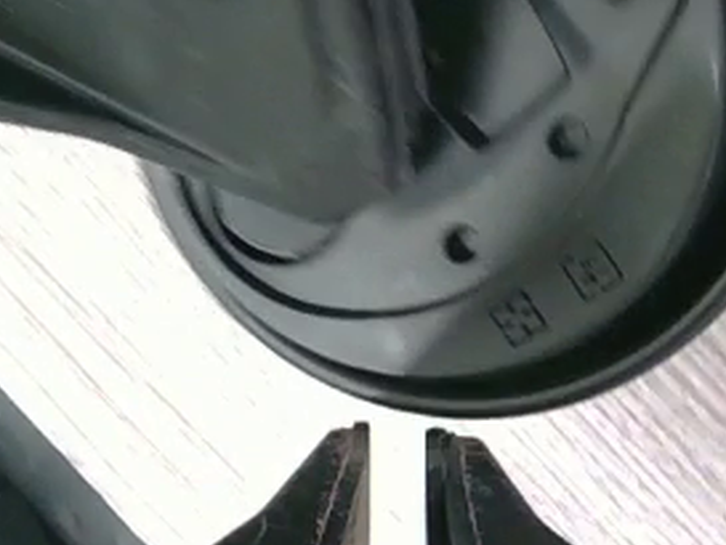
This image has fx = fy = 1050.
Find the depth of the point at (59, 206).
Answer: around 26.4 cm
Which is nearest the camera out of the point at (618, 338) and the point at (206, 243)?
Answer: the point at (618, 338)
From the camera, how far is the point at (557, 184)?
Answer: around 11.1 cm
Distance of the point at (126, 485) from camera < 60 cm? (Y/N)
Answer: Y
